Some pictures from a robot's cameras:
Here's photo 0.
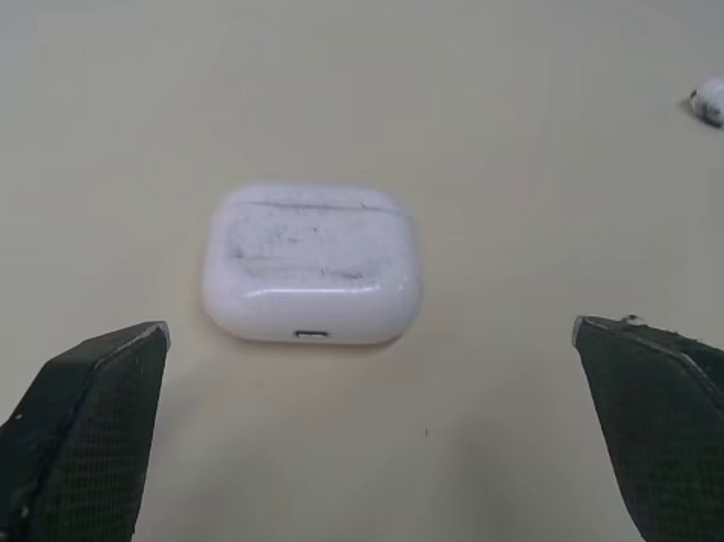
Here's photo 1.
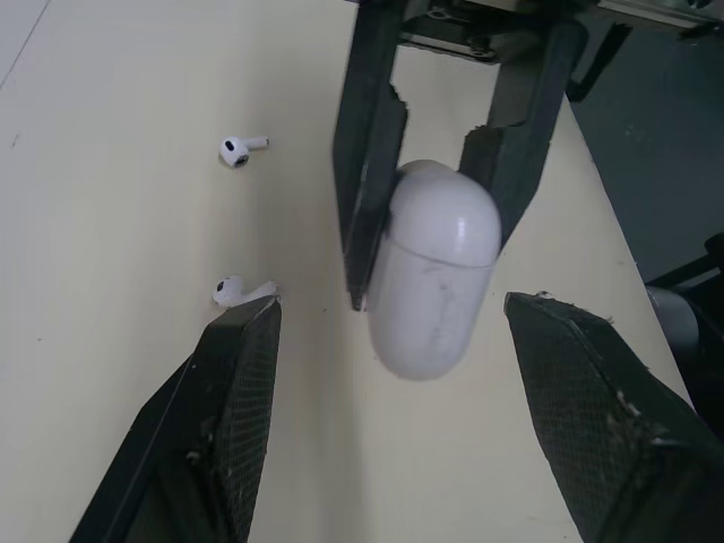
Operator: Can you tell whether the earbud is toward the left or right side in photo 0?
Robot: right
